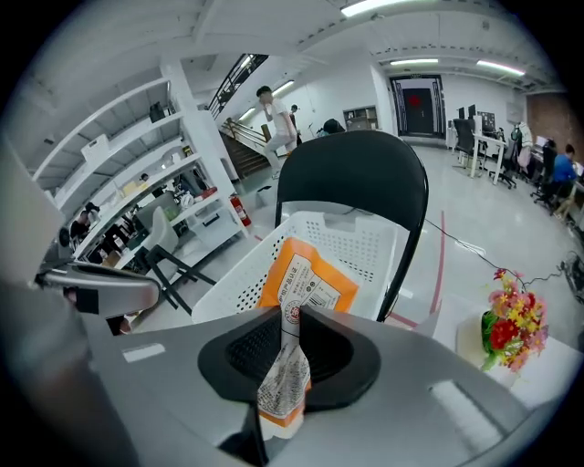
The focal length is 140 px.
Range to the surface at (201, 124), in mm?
1081

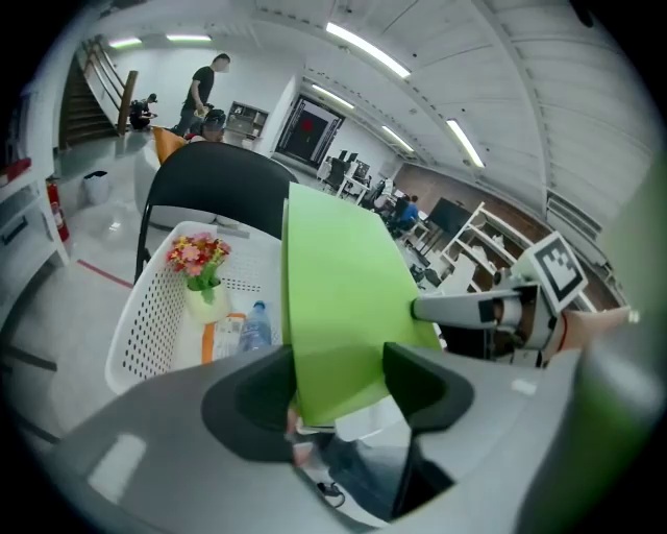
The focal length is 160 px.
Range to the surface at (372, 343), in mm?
101

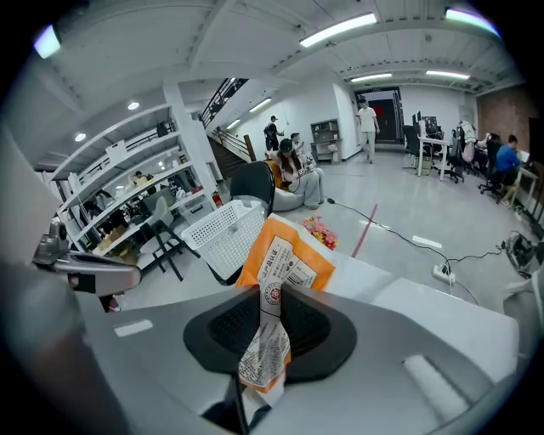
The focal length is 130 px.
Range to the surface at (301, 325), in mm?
75

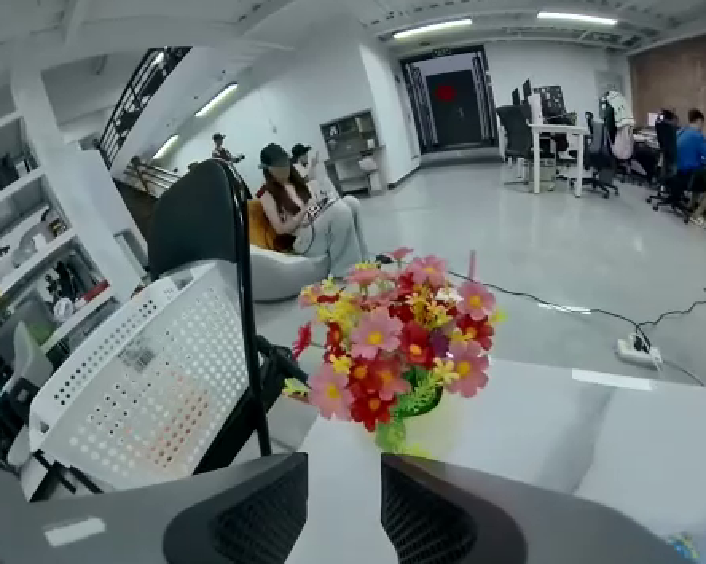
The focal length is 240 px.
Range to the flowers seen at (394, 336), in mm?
122

